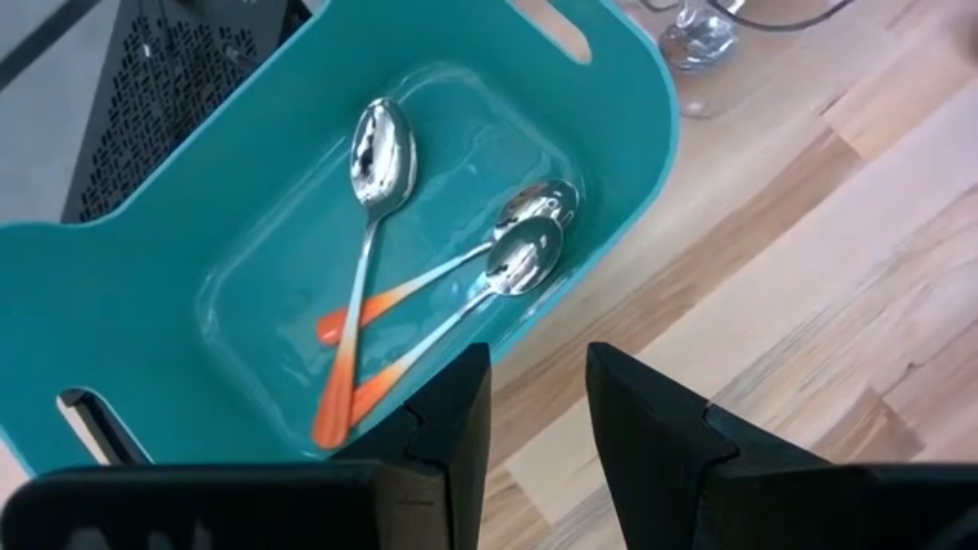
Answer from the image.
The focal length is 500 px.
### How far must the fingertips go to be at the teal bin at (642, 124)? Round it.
Roughly 0.13 metres

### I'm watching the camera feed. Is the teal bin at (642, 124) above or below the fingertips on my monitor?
Above

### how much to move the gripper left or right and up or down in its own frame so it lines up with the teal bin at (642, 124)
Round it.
Right 0.05 metres, up 0.05 metres

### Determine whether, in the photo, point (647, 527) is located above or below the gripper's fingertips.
Below

